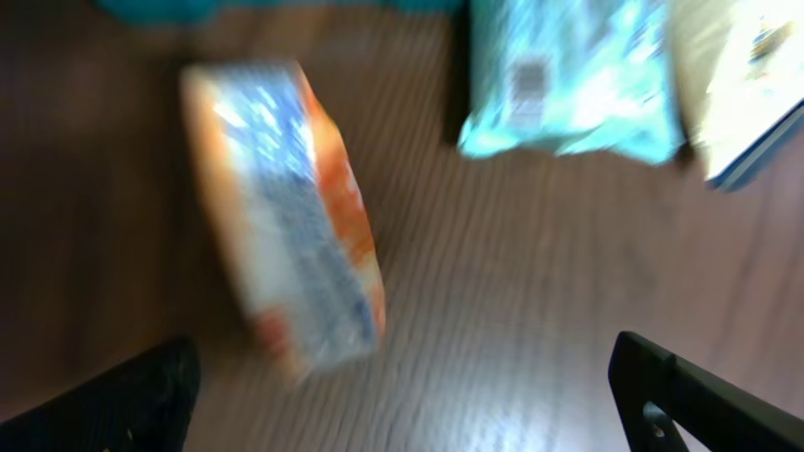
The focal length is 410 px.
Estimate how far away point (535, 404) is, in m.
0.167
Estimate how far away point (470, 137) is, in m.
0.163
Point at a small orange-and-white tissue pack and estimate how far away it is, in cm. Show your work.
Position in the image: (280, 193)
Edges: (217, 232), (358, 187)
Apparent size = sqrt((358 - 217)^2 + (232 - 187)^2) = 148 px
True size: about 3.7 cm
Depth = focal length * true size / apparent size = 410 * 3.7 / 148 = 10.2 cm
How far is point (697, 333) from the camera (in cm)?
19.3
